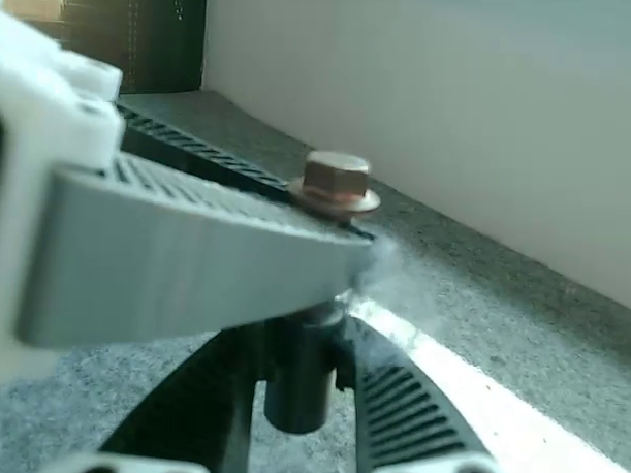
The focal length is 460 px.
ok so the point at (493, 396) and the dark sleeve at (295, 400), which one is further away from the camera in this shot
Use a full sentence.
Of the point at (493, 396) and the dark sleeve at (295, 400), the camera is farther from the point at (493, 396).

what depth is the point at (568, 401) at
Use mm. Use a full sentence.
The estimated depth of the point at (568, 401) from the camera is 305 mm.

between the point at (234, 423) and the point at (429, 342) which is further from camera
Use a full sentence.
In this photo, of the point at (234, 423) and the point at (429, 342), the more distant one is the point at (429, 342).

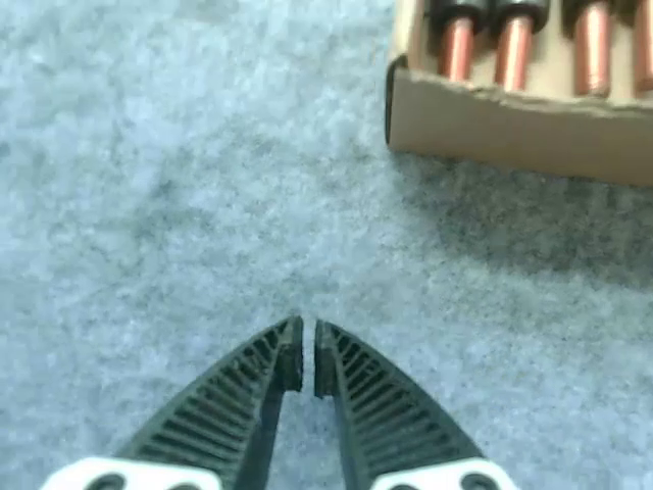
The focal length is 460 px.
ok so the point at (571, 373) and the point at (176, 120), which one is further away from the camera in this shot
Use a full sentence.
Of the point at (571, 373) and the point at (176, 120), the camera is farther from the point at (176, 120).

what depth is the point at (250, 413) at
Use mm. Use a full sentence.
The estimated depth of the point at (250, 413) from the camera is 92 mm.

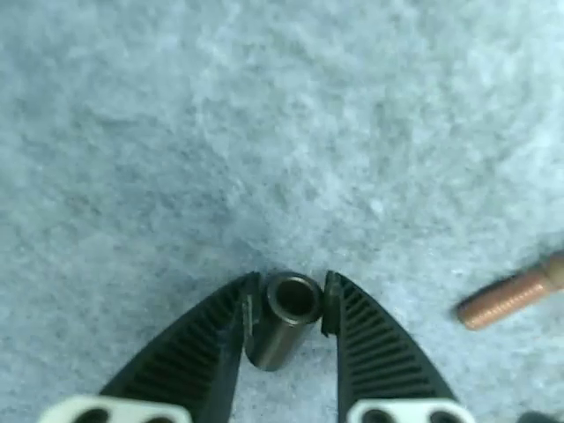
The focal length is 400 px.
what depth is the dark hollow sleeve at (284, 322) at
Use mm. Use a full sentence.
The estimated depth of the dark hollow sleeve at (284, 322) from the camera is 112 mm.

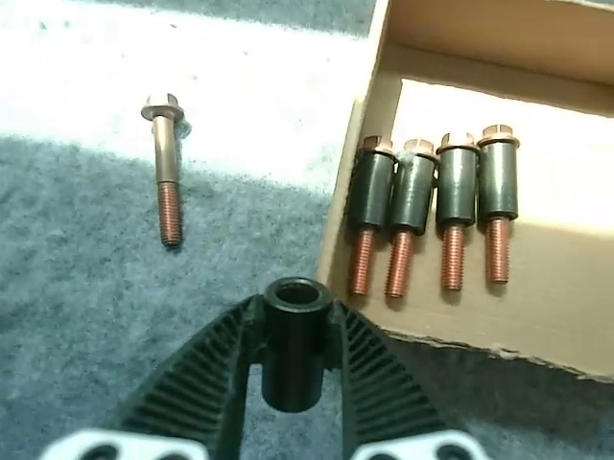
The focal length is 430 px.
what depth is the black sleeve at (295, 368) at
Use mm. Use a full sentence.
The estimated depth of the black sleeve at (295, 368) from the camera is 116 mm.

